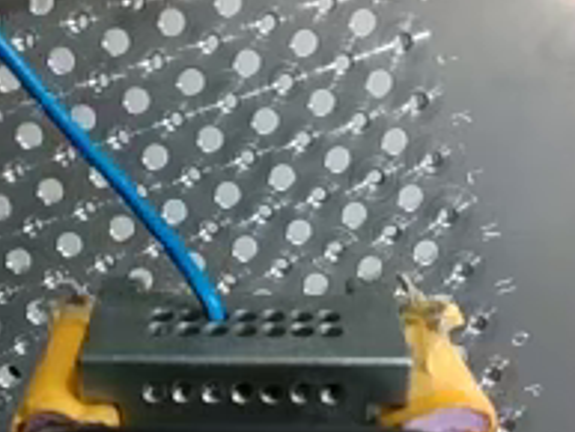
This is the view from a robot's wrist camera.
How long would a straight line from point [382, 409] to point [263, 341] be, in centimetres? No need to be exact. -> about 2 cm
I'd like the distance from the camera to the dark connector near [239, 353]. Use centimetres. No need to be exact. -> about 11 cm
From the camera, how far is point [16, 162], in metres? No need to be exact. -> about 0.31 m
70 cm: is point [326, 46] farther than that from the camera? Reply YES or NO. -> NO
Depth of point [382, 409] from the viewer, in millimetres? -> about 117 mm
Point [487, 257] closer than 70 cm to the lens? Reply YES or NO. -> YES
